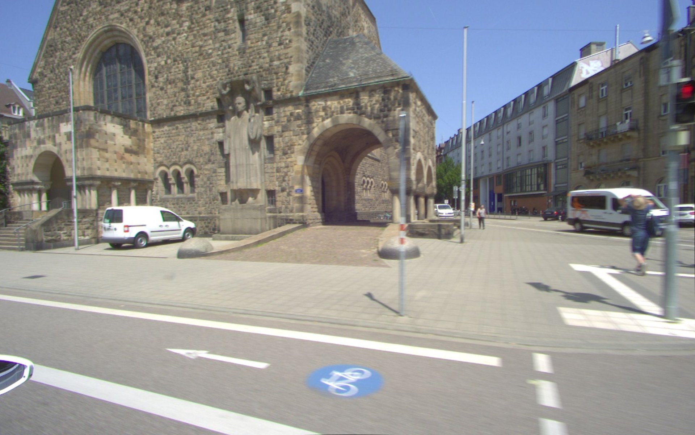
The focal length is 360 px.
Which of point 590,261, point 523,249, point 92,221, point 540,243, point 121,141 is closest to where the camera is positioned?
point 590,261

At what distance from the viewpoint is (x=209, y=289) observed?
7503 millimetres

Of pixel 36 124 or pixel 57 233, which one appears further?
pixel 36 124

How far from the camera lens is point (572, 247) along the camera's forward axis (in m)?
12.9

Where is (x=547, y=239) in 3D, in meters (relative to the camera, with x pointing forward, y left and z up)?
(16.04, -8.99, -0.68)

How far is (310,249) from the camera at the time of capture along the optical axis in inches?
511

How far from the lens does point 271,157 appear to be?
60.2ft

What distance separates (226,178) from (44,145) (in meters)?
10.4

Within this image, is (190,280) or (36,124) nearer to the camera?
(190,280)

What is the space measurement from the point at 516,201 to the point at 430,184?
149ft

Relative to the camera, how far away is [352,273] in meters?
8.89

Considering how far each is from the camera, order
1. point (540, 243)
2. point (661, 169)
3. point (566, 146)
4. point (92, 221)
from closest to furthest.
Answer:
point (540, 243), point (92, 221), point (661, 169), point (566, 146)

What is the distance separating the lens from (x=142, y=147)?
2090cm

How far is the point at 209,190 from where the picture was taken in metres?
20.1

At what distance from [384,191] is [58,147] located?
2643 centimetres

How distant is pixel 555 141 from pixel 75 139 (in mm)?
52850

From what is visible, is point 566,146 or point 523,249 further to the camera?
point 566,146

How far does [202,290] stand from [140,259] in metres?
6.01

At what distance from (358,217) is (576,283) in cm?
2200

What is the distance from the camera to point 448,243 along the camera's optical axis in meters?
13.7

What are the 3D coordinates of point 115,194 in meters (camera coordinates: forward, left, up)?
(19.58, 12.81, 1.56)

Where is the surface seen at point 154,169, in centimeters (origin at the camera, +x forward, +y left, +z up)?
(2156, 1176, 319)

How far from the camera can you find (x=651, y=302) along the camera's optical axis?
19.8ft
